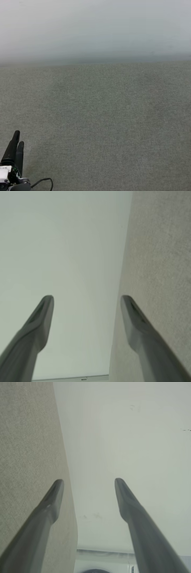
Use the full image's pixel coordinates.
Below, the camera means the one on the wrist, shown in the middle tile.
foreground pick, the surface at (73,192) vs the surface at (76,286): the surface at (73,192)
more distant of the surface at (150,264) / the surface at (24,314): the surface at (24,314)
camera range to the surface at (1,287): 67.3 cm
